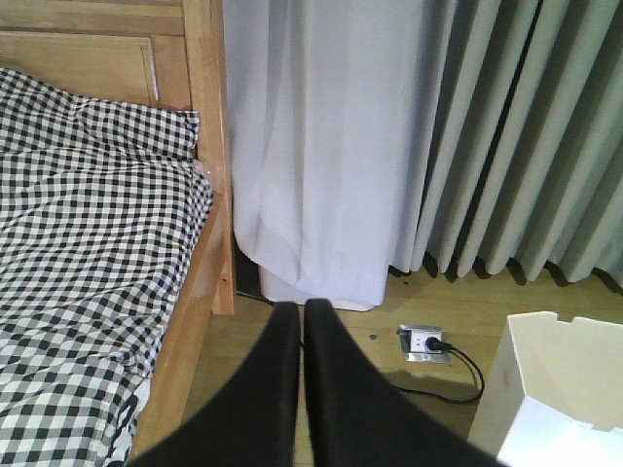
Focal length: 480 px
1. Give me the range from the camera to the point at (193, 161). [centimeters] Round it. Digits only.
103
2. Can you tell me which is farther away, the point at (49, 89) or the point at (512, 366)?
point at (49, 89)
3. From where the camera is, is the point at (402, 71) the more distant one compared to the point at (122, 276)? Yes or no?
yes
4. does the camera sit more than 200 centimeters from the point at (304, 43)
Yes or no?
no
